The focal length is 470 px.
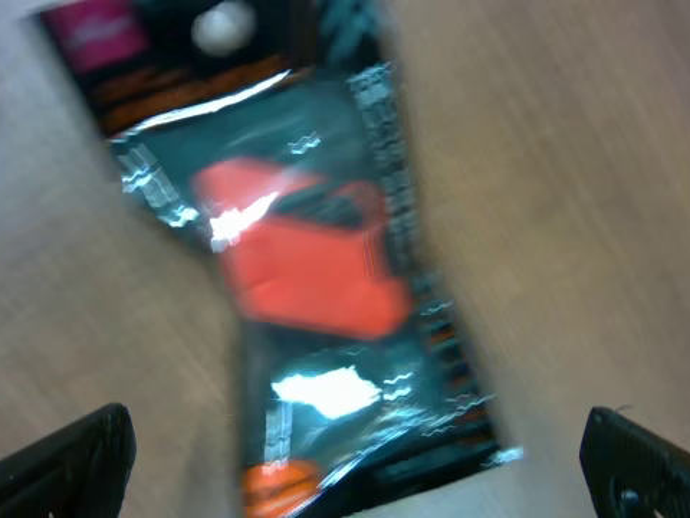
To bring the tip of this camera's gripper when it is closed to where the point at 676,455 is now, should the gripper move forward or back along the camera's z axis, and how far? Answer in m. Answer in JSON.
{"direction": "back", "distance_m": 0.026}

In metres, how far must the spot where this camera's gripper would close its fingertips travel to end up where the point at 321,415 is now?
0.03

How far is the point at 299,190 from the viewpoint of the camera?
11.9cm

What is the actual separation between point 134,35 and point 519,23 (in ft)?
0.35

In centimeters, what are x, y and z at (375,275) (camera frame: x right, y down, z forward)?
(0.8, 0.4, 11.8)

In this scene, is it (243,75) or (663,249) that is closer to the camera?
(243,75)

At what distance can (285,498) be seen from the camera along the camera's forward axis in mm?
123

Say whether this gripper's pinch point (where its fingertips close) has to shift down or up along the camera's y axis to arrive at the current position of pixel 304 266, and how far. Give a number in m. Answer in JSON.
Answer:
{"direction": "up", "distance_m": 0.033}

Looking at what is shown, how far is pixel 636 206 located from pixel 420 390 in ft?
0.30

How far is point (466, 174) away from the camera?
138 millimetres

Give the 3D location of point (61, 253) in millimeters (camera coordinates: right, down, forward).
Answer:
(-77, -1, 127)

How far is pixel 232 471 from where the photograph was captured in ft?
0.45

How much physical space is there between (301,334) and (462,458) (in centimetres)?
5.9

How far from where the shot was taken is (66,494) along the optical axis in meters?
0.08

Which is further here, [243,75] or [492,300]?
[492,300]

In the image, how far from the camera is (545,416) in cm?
14.7

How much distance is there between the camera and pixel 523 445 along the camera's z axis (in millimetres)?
147

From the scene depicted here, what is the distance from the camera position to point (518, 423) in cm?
14.6

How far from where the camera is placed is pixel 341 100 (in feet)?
0.40

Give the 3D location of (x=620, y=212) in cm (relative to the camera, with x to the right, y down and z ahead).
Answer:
(8.7, -1.5, 14.4)

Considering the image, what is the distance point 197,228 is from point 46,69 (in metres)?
0.06

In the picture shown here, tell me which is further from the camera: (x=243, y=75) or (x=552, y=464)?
(x=552, y=464)

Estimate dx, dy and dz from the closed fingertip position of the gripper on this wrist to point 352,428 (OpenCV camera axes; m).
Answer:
(0.000, 0.010, 0.028)

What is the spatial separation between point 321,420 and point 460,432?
40 mm

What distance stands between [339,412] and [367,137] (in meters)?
0.07
